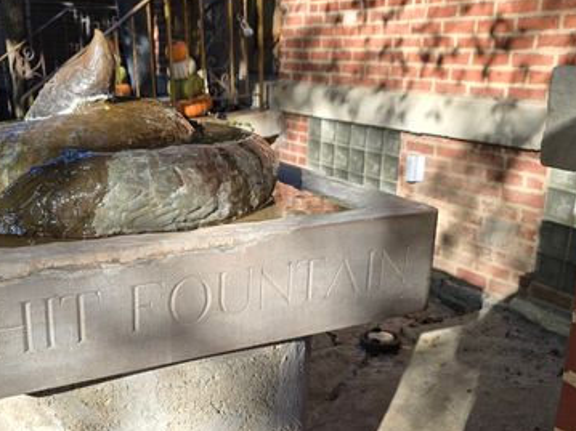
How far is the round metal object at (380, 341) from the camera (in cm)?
385.4
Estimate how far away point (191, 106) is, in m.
6.020
